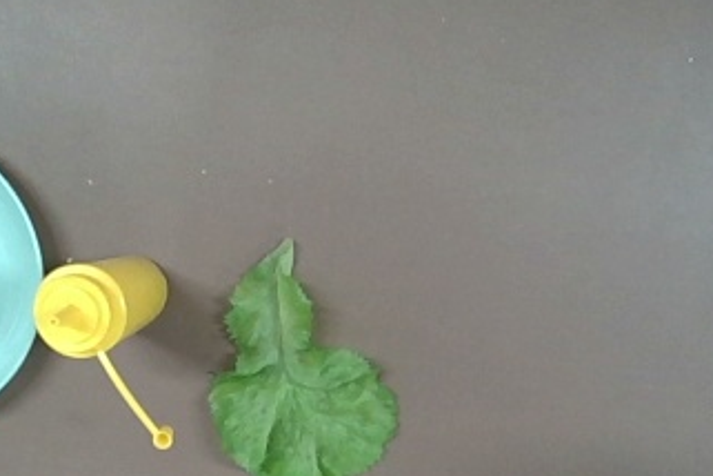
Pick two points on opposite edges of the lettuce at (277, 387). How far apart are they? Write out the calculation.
True size ~ 9.6 cm
Edges: (215, 430), (337, 347)
Apparent size = sqrt((337 - 215)**2 + (430 - 347)**2) = 148 px
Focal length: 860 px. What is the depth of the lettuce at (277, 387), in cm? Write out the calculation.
Depth = focal length * true size / apparent size = 860 * 9.6 / 148 = 55.8 cm
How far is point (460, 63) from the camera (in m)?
0.540
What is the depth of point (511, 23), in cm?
53.5
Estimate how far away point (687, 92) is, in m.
0.541
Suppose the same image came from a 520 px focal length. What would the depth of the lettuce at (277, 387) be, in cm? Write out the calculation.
Depth = focal length * true size / apparent size = 520 * 9.6 / 148 = 33.7 cm
